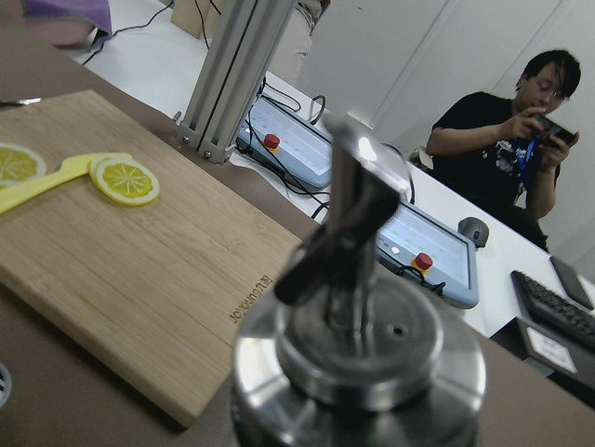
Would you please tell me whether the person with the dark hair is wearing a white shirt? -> No, the shirt is black.
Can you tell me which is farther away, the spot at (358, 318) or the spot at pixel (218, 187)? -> the spot at pixel (218, 187)
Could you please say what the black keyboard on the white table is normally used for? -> It is normally used for typing on a computer.
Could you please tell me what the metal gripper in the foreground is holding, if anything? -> The gripper does not appear to be holding anything.
